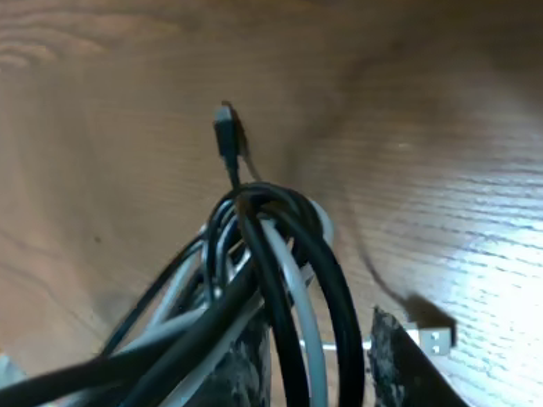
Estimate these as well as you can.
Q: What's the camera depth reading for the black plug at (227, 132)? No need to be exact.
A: 23 cm or so.
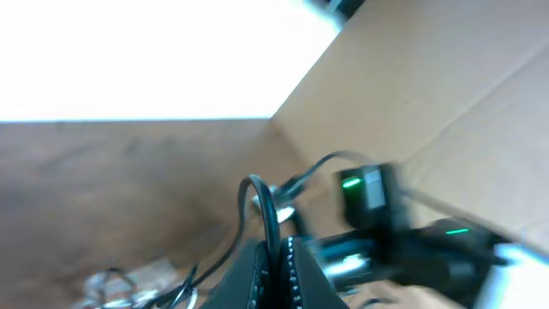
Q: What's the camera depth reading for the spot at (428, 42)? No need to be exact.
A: 71 cm or so.
